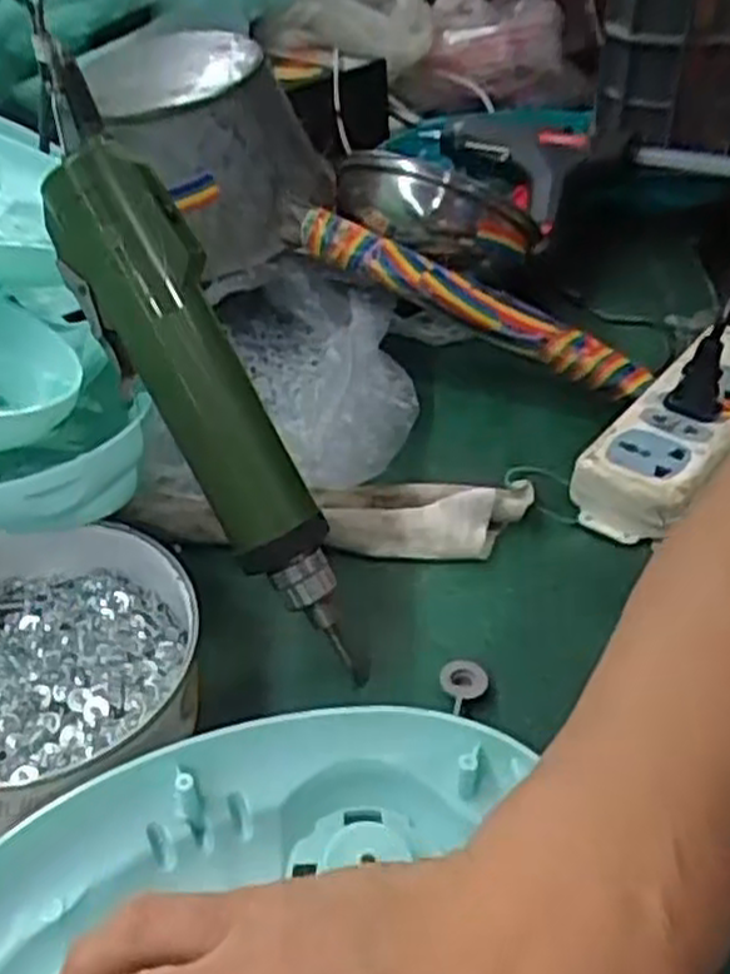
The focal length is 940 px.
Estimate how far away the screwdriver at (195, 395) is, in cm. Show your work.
Opposite edges: (51, 94), (364, 671)
Physical size across the view ≈ 27.1 cm
Size in pixels = √((364 − 51)² + (671 − 94)²) = 656 px
Depth = focal length × physical size ÷ size in pixels = 940 × 27.1 ÷ 656 = 38.8 cm
